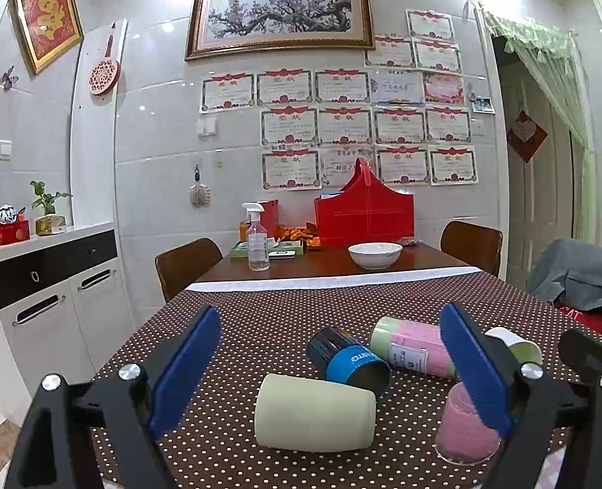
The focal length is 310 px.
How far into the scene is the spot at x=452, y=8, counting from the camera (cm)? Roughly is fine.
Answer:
122 cm
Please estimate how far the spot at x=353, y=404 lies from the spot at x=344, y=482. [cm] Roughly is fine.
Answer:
8 cm
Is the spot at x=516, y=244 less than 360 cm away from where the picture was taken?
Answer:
yes
